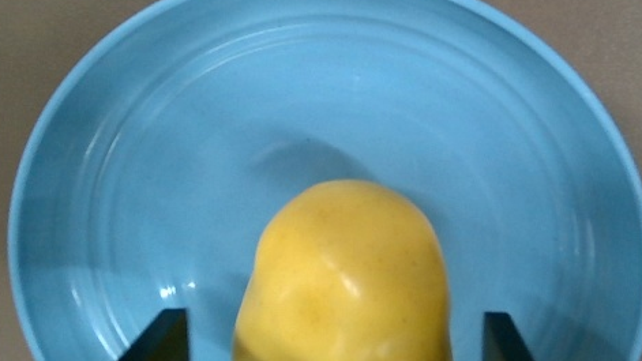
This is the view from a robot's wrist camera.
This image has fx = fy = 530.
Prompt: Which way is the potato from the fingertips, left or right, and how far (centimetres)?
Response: right by 0.3 centimeters

